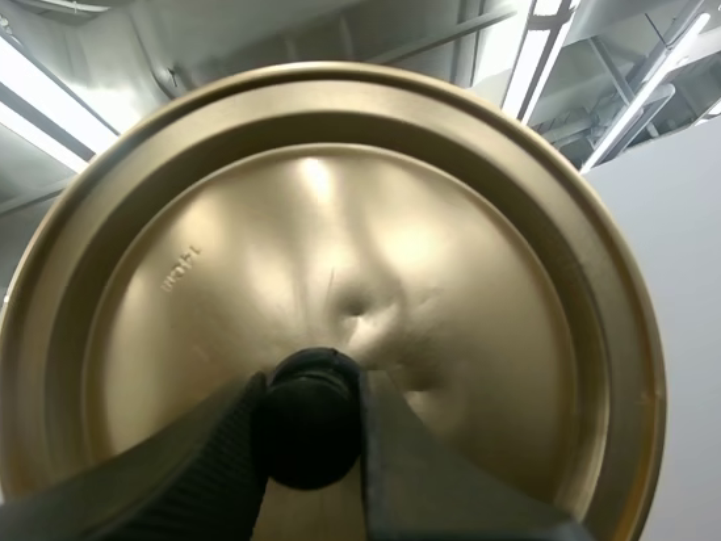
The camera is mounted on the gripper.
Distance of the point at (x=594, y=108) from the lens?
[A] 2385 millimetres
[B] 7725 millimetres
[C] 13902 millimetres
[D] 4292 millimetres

D

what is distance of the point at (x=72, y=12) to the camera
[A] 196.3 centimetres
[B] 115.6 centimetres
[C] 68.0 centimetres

A

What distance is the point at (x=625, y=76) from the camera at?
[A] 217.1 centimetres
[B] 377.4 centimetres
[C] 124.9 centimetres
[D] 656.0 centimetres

B

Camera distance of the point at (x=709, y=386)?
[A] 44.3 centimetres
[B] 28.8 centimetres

A

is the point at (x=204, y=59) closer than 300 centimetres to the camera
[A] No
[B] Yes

B

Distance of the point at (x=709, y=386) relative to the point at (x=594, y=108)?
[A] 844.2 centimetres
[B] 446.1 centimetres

B

